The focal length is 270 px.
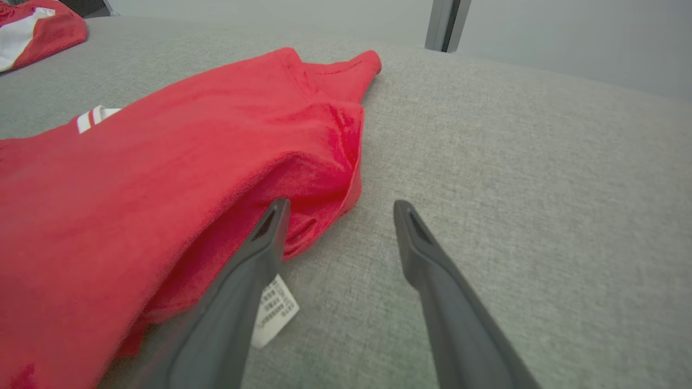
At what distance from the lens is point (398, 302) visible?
0.11 metres

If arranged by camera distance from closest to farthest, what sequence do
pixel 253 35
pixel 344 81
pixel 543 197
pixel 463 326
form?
pixel 463 326 < pixel 543 197 < pixel 344 81 < pixel 253 35

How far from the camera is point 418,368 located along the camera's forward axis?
0.09 meters

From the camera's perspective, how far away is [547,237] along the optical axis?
123mm

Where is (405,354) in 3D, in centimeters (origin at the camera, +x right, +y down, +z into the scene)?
(2.2, 6.0, 9.6)

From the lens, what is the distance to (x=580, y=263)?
0.12 m

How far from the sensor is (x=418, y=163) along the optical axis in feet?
0.50

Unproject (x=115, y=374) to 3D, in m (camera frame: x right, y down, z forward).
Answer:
(-0.086, 0.069, 0.093)

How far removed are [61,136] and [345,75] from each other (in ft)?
0.65

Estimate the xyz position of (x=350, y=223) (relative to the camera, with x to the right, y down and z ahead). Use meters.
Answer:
(0.003, 0.016, 0.129)

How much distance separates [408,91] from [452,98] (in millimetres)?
33

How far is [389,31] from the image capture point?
52.9 centimetres

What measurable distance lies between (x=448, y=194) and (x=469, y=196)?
11mm

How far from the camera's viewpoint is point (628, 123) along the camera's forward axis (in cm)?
18.5

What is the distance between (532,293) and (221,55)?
30.5cm

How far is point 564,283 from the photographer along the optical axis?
0.11m

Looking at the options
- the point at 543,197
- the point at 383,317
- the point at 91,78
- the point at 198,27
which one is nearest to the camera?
the point at 383,317

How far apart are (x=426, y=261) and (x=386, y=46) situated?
26.7cm

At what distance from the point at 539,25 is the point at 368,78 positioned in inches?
17.09

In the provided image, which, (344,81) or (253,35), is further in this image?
(253,35)

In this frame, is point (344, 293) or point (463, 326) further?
point (344, 293)

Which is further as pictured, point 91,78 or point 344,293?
point 91,78

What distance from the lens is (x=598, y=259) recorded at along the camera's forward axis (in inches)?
4.56
